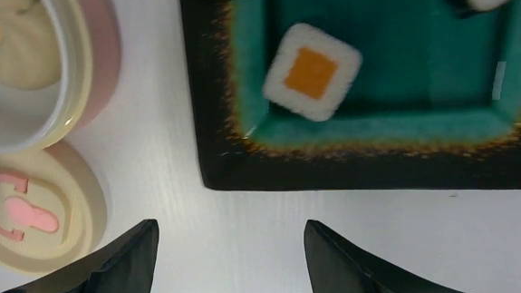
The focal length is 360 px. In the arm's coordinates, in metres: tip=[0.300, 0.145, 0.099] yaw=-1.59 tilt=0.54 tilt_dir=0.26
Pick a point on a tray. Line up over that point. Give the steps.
Tray: at (427, 115)
Spot straight below the gripper: (250, 175)
Gap right in the picture ≈ 0.098 m
Gap up in the picture ≈ 0.036 m
Picture right, in the arm's axes = (cos(yaw), sin(yaw)) = (cos(-1.59), sin(-1.59)) = (-0.019, -1.000)
Picture up, in the arm's axes = (-sin(yaw), cos(yaw)) = (1.000, -0.019)
Move = gap right × picture right + gap up × picture up = 0.098 × (-0.019, -1.000) + 0.036 × (1.000, -0.019) = (0.034, -0.099) m
New position = tip + move = (0.300, 0.145) + (0.034, -0.099) = (0.334, 0.046) m
Distance to move = √(0.034² + (-0.099)²) = 0.105 m
Lined up already (within 0.02 m)? 0.105 ≥ 0.02, so no
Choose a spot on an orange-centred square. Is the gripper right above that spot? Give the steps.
Orange-centred square: at (313, 72)
Spot straight below the gripper: (250, 175)
Gap right in the picture ≈ 0.033 m
Gap up in the picture ≈ 0.060 m
Picture right, in the arm's axes = (cos(yaw), sin(yaw)) = (cos(-1.59), sin(-1.59)) = (-0.019, -1.000)
Picture up, in the arm's axes = (-sin(yaw), cos(yaw)) = (1.000, -0.019)
Move = gap right × picture right + gap up × picture up = 0.033 × (-0.019, -1.000) + 0.060 × (1.000, -0.019) = (0.059, -0.034) m
New position = tip + move = (0.300, 0.145) + (0.059, -0.034) = (0.359, 0.111) m
Distance to move = √(0.059² + (-0.034)²) = 0.068 m
Lined up (within 0.02 m)? 0.068 ≥ 0.02, so no
